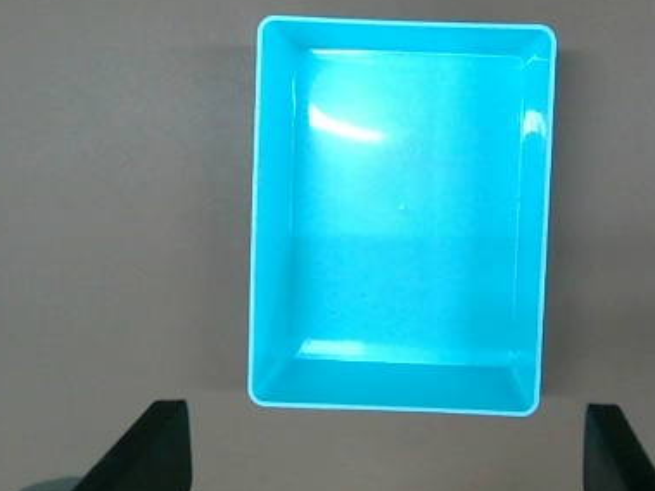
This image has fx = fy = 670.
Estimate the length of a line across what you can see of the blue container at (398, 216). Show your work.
True size ~ 32.7 cm
Opposite edges: (394, 410), (407, 23)
Size in pixels = sqrt((407 - 394)**2 + (410 - 23)**2) = 387 px
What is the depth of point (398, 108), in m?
0.642
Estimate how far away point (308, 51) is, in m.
0.639
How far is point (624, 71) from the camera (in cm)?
64.0
